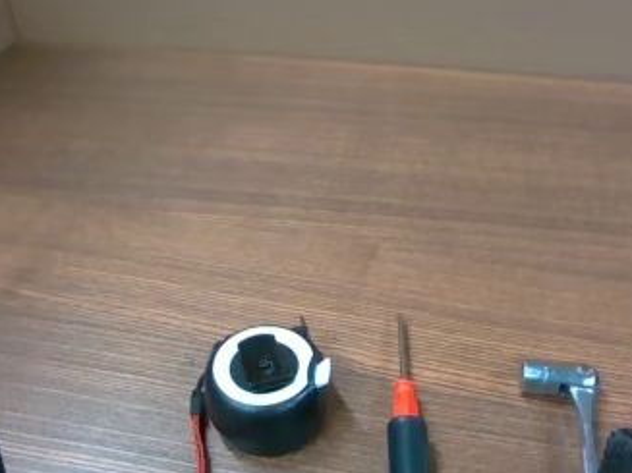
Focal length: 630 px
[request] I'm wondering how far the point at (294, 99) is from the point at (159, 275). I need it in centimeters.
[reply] 24.5 cm
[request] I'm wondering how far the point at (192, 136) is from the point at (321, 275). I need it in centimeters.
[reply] 20.6 cm
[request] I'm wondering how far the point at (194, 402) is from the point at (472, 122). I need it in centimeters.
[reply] 33.4 cm
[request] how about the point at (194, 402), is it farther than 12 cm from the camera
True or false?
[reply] true
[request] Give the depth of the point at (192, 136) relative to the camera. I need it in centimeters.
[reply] 51.4 cm
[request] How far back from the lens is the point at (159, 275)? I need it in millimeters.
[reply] 376 mm
